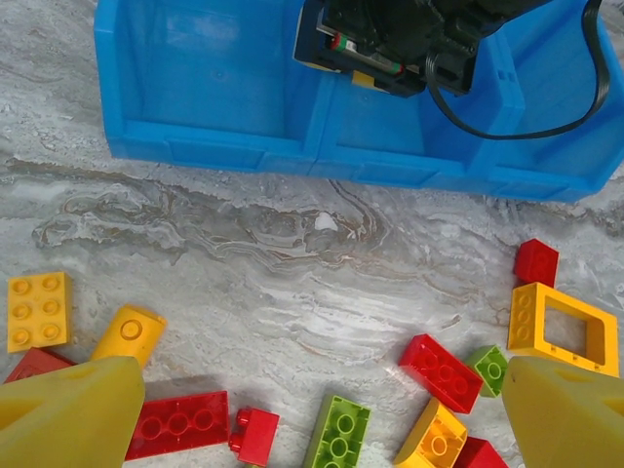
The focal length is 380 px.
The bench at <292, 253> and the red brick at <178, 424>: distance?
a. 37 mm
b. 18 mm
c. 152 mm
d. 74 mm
c
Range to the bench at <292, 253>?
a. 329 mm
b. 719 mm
a
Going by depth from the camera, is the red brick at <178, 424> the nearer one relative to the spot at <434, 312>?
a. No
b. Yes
b
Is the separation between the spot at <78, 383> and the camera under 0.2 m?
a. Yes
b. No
a
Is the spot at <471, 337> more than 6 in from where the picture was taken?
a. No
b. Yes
b
